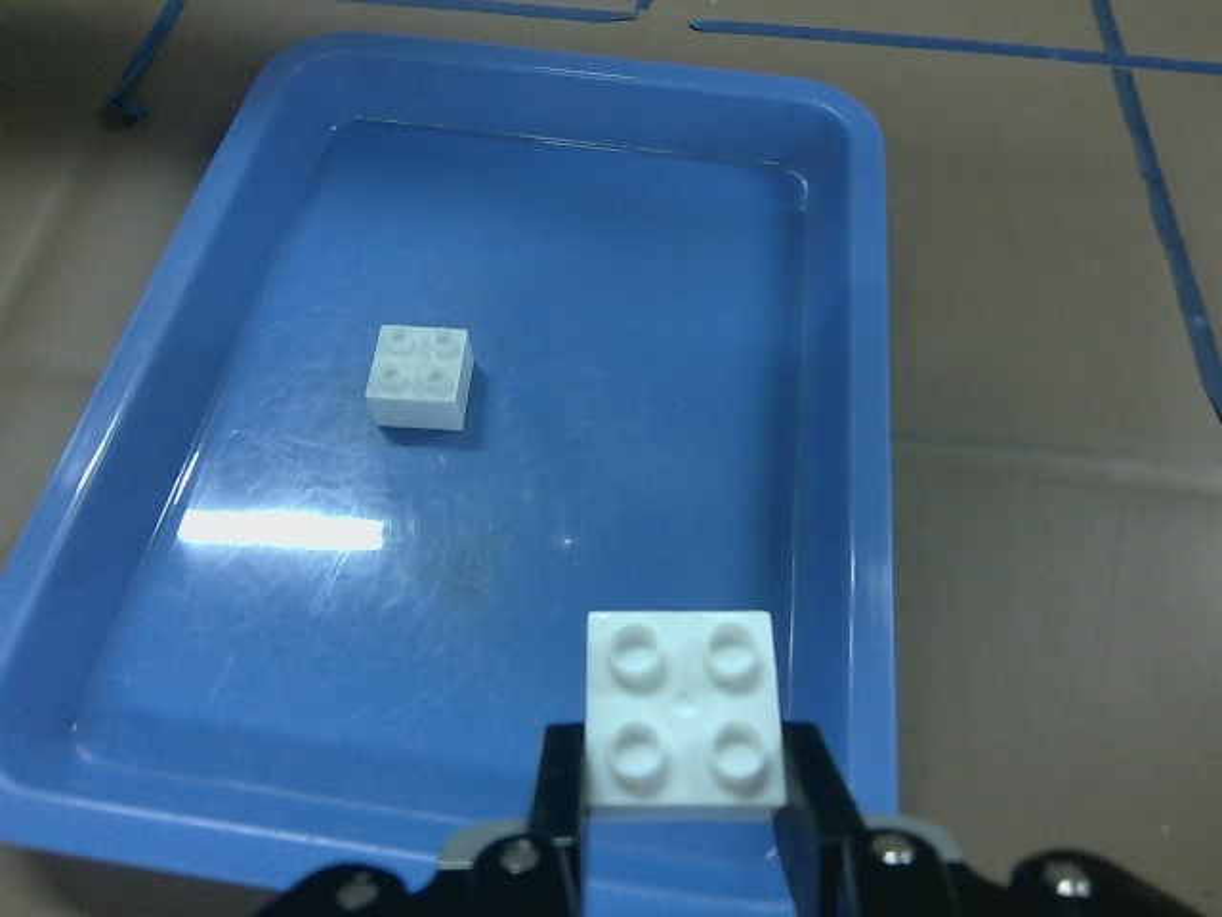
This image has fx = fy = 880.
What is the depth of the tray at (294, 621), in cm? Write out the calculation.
Real size ≈ 26.7 cm
Opposite edges: (62, 460), (888, 460)
Size in pixels = 888 - 62 = 826 px
Distance from the camera = focal length * real size / size in pixels = 880 * 26.7 / 826 = 28.4 cm
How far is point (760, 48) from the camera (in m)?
0.443
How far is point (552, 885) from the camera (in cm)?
10.6
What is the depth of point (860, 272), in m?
0.328
